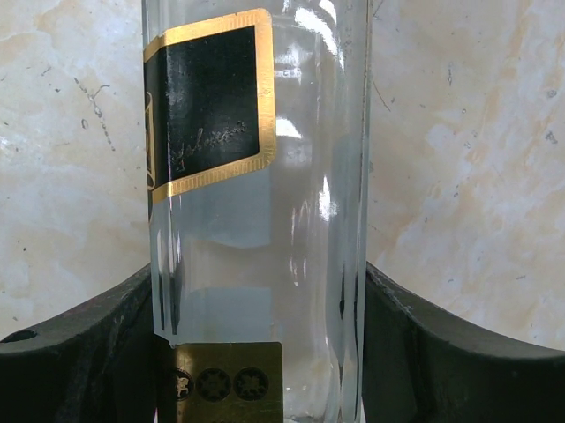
What is the Euclidean distance between the bottle located at (259,176) and point (320,126)? In cm, please.
2.3 cm.
Which sits closer to the camera, point (369,268) or the bottle located at (259,176), in this frame?
The bottle located at (259,176).
Is point (297,218) or point (523,201) the nearer one?
Point (297,218).
How far is point (314,65) to point (396,253)? In cm, please.
14.3 cm.
What's the distance to point (296,119) from the camera position? In cm, please.
10.6 cm.
Depth difference? point (396,253) vs. point (320,126). In cm, please.
11.3 cm.
Give the depth of point (314,65) relative to the camera. In cm, please.
10.8 cm.
Estimate the distance that separates point (297,218) and point (296,119). In cm, please.
2.8 cm.
